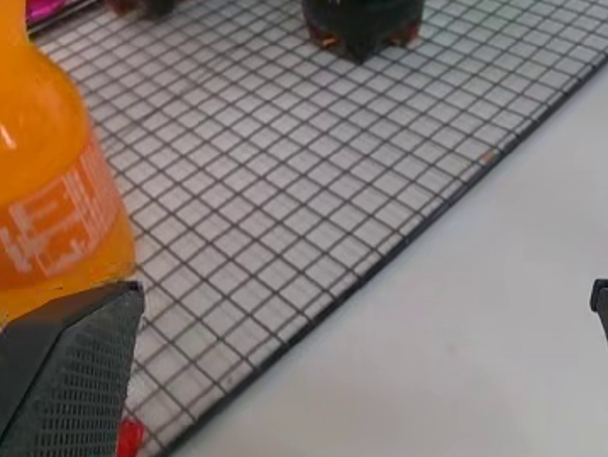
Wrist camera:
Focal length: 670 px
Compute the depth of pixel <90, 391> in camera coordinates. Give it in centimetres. approx. 8.3 cm
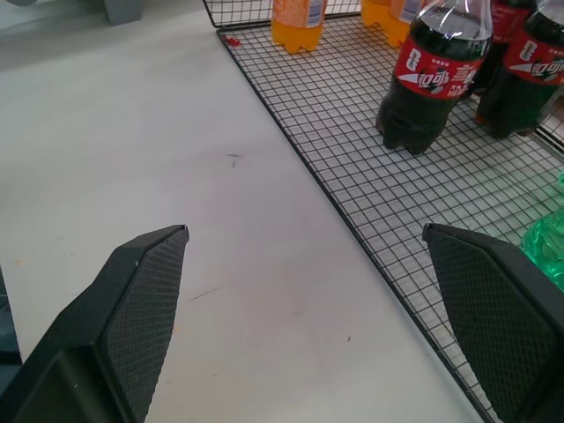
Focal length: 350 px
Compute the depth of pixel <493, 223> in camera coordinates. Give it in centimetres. approx. 28.3 cm
